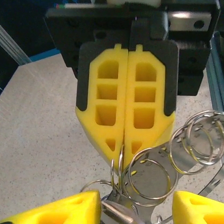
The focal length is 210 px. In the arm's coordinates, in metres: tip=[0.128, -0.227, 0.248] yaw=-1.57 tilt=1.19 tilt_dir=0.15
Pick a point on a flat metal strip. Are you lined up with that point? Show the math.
Flat metal strip: pixel (209, 138)
Going straight down, the gripper lands at: (143, 208)
Offset right in the image ~ 0.036 m
Offset up in the image ~ 0.023 m
Image right, in the arm's axes = (cos(yaw), sin(yaw)) = (cos(-1.57), sin(-1.57)) = (0.001, -1.000)
Image up, in the arm's axes = (-sin(yaw), cos(yaw)) = (1.000, 0.001)
Move = offset right * image right + offset up * image up = 0.036 * (0.001, -1.000) + 0.023 * (1.000, 0.001) = (0.023, -0.036) m
Target = tip + move = (0.128, -0.227) + (0.023, -0.036) = (0.151, -0.263) m
Length of the move = sqrt(0.023**2 + (-0.036)**2) = 0.043 m
Lined up (within 0.02 m)? 0.043 >= 0.02, so no
